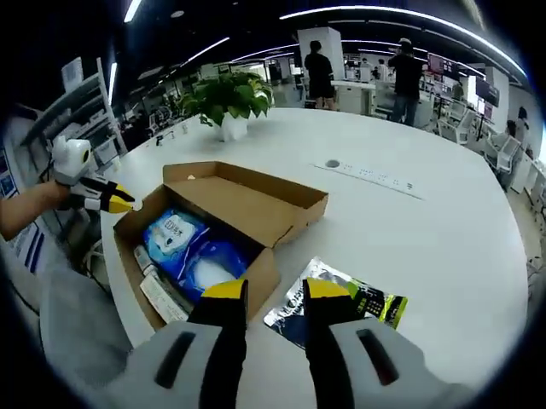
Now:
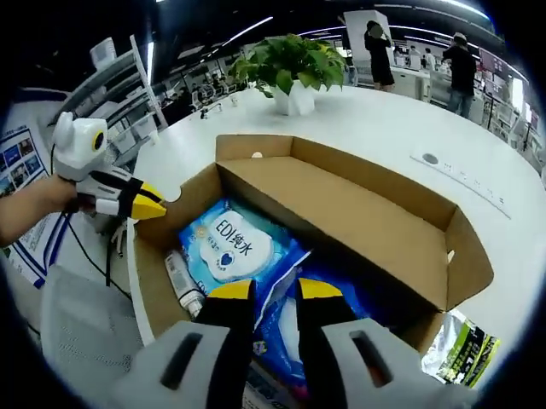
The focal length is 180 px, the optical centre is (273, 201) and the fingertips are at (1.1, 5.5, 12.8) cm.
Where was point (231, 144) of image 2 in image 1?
[173, 171]
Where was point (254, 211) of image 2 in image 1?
[186, 213]
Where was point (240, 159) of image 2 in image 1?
[179, 181]
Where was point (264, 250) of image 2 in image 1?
[189, 232]
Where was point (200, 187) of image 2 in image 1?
[154, 201]
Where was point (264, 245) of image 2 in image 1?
[189, 230]
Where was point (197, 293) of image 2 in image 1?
[153, 266]
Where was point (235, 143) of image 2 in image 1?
[176, 170]
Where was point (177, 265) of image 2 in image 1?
[141, 252]
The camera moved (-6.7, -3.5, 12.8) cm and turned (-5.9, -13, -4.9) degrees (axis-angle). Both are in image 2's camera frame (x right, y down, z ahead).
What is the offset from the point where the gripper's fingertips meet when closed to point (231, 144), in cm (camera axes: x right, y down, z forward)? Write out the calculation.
In image 1: (173, 171)
Lens distortion: too large to triangulate
Depth ≈ 25.0 cm
Right of the camera ≈ -6.2 cm
Down from the camera ≈ -8.4 cm
Offset = (right, down, depth) - fingertips = (-6.2, -8.4, 25.0) - (1.1, 5.5, 12.8) = (-7.3, -13.9, 12.2) cm
Between the fingers? no
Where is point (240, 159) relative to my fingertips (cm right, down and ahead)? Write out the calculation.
In image 1: (179, 181)
Lens distortion: too large to triangulate
Depth ≈ 26.4 cm
Right of the camera ≈ -5.1 cm
Down from the camera ≈ -6.3 cm
Offset = (right, down, depth) - fingertips = (-5.1, -6.3, 26.4) - (1.1, 5.5, 12.8) = (-6.2, -11.8, 13.6) cm
Between the fingers? no
